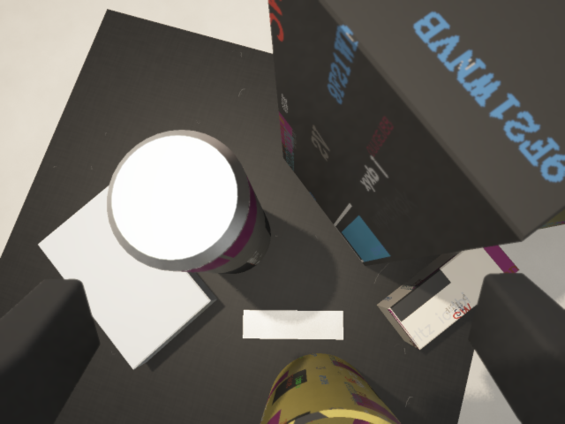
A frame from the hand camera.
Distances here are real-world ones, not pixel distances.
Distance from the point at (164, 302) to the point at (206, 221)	128 millimetres
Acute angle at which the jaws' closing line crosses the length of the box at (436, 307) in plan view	36 deg
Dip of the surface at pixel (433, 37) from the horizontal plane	0 deg
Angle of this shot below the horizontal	80 deg
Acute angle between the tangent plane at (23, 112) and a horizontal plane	0 deg
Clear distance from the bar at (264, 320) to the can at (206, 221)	25 millimetres
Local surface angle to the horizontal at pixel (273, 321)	0 deg
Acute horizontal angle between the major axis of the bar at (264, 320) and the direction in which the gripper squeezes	1 deg
